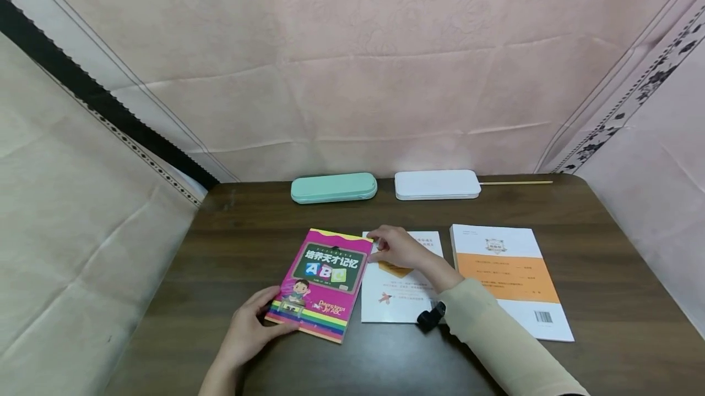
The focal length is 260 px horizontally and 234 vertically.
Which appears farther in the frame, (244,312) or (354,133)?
(354,133)

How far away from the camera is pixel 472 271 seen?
514mm

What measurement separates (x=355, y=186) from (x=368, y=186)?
3.2 centimetres

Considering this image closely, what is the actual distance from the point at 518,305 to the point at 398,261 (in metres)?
0.229

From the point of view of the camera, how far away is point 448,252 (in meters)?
0.562

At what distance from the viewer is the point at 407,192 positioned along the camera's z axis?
2.141 ft

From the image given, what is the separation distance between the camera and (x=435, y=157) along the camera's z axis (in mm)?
639

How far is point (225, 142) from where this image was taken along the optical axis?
59.2cm

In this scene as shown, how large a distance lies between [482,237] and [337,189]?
348 mm

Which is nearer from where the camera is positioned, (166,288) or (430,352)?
(430,352)

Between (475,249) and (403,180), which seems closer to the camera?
(475,249)

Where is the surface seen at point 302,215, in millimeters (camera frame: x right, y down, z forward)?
(-132, 48, 658)

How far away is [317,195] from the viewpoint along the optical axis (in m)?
0.644

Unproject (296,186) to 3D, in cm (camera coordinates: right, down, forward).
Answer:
(-14.8, -3.3, 66.9)

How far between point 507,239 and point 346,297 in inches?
14.31

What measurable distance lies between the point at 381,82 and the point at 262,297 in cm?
47.9

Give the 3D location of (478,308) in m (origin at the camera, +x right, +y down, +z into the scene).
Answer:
(0.184, 0.182, 0.387)

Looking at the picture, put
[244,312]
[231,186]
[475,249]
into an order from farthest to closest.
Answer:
[231,186], [475,249], [244,312]

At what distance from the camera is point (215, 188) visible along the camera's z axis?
29.77 inches

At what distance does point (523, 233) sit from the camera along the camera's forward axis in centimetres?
56.2

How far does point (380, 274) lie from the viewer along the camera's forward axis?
0.533 metres

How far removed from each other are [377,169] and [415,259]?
0.307m

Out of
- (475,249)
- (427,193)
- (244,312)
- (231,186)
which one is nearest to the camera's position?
(244,312)
